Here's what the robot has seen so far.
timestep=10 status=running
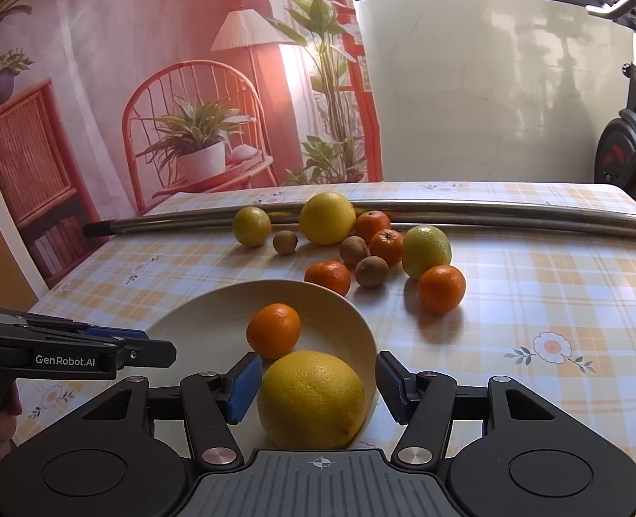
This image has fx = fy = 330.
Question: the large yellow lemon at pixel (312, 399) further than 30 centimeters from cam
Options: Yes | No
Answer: No

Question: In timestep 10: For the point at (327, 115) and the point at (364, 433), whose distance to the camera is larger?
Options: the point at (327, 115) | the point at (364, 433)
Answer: the point at (327, 115)

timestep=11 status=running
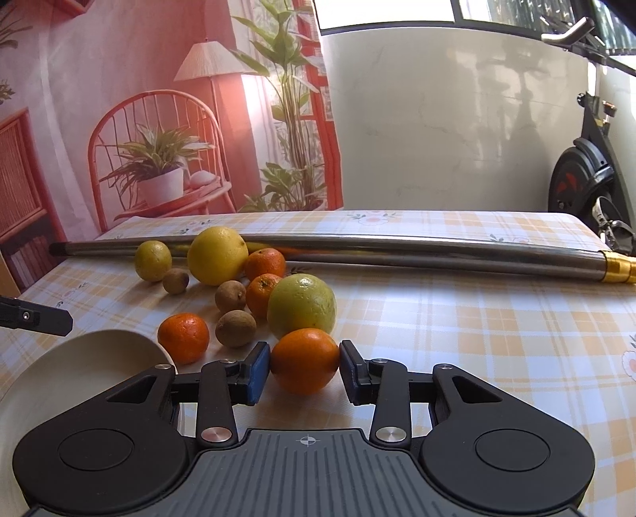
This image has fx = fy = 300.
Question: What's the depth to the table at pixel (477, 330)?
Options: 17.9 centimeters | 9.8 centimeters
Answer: 17.9 centimeters

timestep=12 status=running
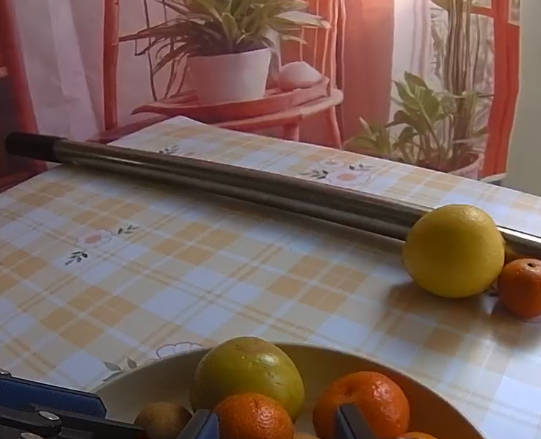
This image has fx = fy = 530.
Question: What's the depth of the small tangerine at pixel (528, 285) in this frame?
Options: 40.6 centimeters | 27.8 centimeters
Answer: 27.8 centimeters

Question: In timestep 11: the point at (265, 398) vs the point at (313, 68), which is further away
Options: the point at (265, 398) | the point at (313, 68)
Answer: the point at (313, 68)

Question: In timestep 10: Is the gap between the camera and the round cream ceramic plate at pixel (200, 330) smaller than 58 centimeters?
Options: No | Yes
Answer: Yes

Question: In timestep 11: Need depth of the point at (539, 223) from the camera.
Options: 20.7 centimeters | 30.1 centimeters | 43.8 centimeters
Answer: 30.1 centimeters

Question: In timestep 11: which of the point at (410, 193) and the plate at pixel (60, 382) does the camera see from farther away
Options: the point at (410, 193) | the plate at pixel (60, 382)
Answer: the point at (410, 193)

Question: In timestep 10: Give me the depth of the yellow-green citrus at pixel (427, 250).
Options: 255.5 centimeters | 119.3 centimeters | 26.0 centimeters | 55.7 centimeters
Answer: 26.0 centimeters

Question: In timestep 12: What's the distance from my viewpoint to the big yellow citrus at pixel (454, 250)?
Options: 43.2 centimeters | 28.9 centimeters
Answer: 28.9 centimeters

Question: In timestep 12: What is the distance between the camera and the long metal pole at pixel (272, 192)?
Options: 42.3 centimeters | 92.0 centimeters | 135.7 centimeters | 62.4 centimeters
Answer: 42.3 centimeters

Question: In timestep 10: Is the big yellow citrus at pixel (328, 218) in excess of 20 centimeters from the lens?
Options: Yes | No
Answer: Yes

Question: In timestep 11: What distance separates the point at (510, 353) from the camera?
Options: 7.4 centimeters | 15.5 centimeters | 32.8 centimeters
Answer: 15.5 centimeters

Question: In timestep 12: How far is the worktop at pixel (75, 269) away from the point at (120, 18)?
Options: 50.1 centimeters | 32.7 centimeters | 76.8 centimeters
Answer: 50.1 centimeters

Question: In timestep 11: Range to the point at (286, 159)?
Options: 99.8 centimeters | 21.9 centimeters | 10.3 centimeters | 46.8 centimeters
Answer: 99.8 centimeters

